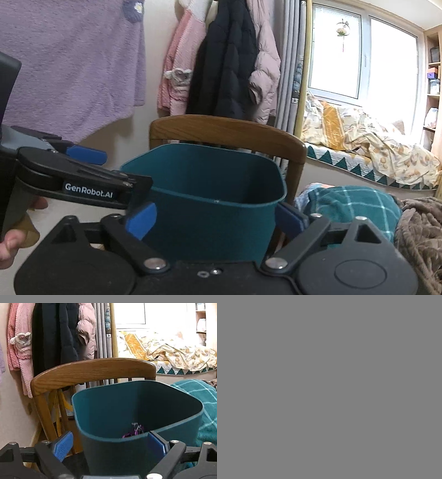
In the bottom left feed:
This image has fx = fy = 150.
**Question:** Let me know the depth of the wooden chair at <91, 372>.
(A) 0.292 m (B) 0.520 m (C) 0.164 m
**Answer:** (B) 0.520 m

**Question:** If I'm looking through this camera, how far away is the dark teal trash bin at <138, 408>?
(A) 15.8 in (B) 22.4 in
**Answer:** (A) 15.8 in

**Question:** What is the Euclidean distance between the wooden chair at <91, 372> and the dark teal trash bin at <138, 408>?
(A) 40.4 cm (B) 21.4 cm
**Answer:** (B) 21.4 cm

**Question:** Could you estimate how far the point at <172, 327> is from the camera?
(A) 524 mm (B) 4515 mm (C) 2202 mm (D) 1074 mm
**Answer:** (C) 2202 mm

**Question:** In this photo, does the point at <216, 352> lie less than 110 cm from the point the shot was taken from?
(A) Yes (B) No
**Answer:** (B) No

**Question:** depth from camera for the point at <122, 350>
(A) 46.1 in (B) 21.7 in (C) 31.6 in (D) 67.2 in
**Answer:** (D) 67.2 in

